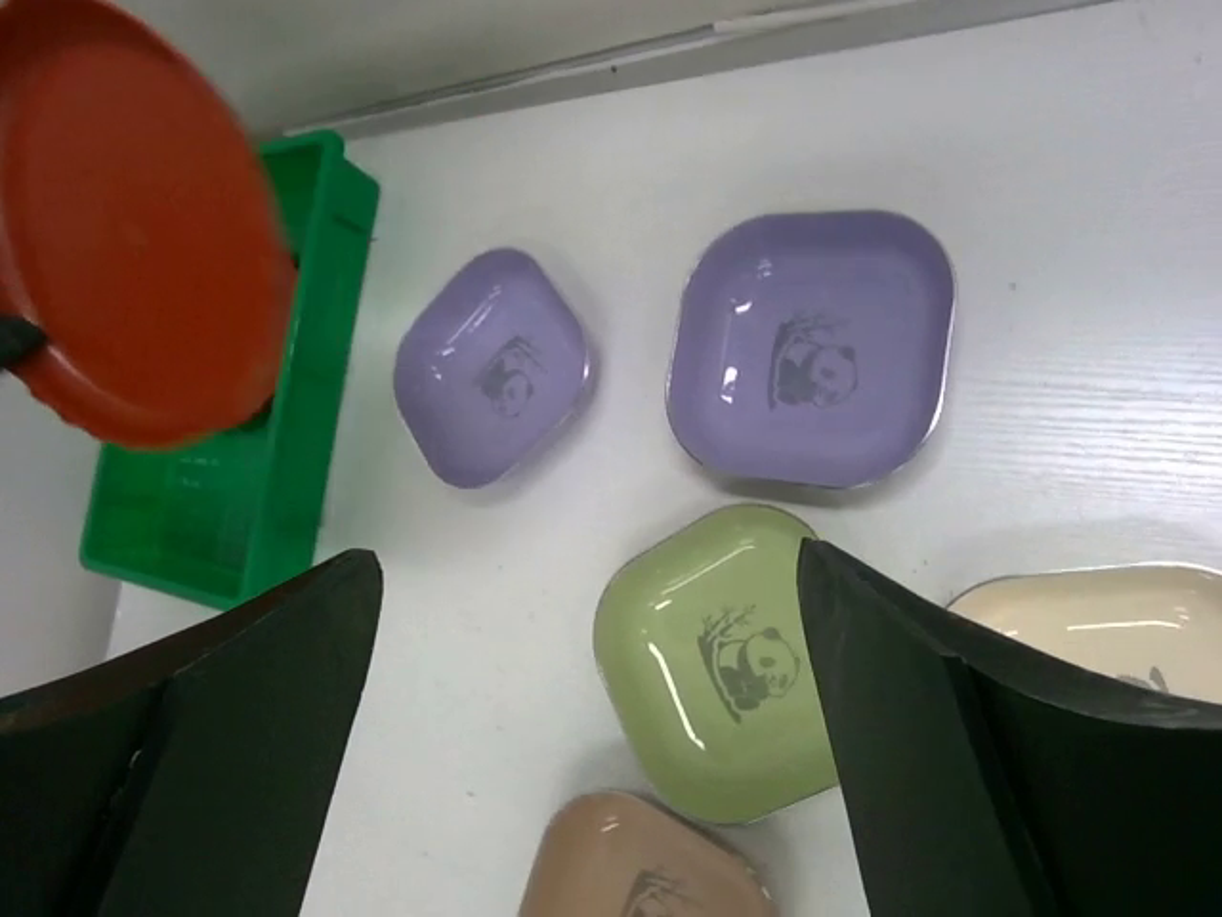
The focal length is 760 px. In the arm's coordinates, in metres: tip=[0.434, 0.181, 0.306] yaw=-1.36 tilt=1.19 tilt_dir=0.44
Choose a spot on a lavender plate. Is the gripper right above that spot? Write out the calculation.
Lavender plate: at (812, 344)
Going straight down, the gripper lands at: (873, 620)
Offset right in the image ≈ -0.016 m
Offset up in the image ≈ 0.149 m
Image right, in the arm's axes = (cos(yaw), sin(yaw)) = (cos(-1.36), sin(-1.36)) = (0.209, -0.978)
Image up, in the arm's axes = (-sin(yaw), cos(yaw)) = (0.978, 0.209)
Move = offset right × image right + offset up × image up = -0.016 × (0.209, -0.978) + 0.149 × (0.978, 0.209) = (0.142, 0.047) m
Goal = tip + move = (0.434, 0.181) + (0.142, 0.047) = (0.576, 0.228) m
Length of the move = √(0.142² + 0.047²) = 0.150 m
Lined up (within 0.02 m)? 0.150 ≥ 0.02, so no
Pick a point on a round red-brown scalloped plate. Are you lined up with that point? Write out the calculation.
Round red-brown scalloped plate: at (142, 239)
Going straight down, the gripper lands at: (873, 620)
Offset right in the image ≈ -0.237 m
Offset up in the image ≈ 0.156 m
Image right, in the arm's axes = (cos(yaw), sin(yaw)) = (cos(-1.36), sin(-1.36)) = (0.209, -0.978)
Image up, in the arm's axes = (-sin(yaw), cos(yaw)) = (0.978, 0.209)
Move = offset right × image right + offset up × image up = -0.237 × (0.209, -0.978) + 0.156 × (0.978, 0.209) = (0.103, 0.264) m
Goal = tip + move = (0.434, 0.181) + (0.103, 0.264) = (0.537, 0.445) m
Length of the move = √(0.103² + 0.264²) = 0.283 m
Lined up (within 0.02 m)? 0.283 ≥ 0.02, so no
